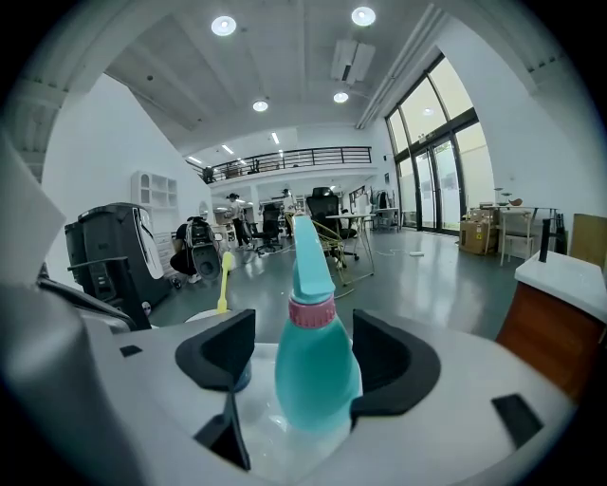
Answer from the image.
Which lies at a shorter distance from the camera: the point at [345, 274] or the point at [394, 227]?
=> The nearer one is the point at [345, 274].
What's the camera depth reading for the point at [225, 136]? No need to be exact.
=> Estimated at 444 centimetres.
Is the point at [371, 305] farther from the camera than the point at [375, 127]? Write 1 for yes and 0 for no.
=> 0
How much distance separates the camera from the point at [233, 124]? No need to be exact.
=> It's roughly 422 centimetres from the lens.
Report the depth value at the point at [353, 182]. No need to be exact.
=> Maybe 544 centimetres.
